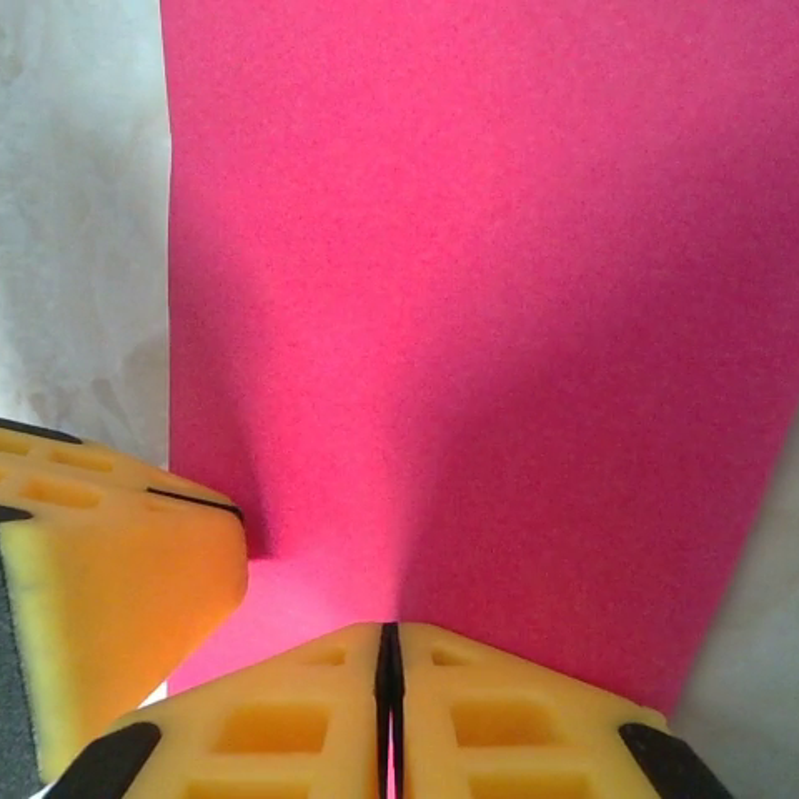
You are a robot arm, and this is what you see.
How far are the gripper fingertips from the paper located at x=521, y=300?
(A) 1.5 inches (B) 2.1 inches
(B) 2.1 inches
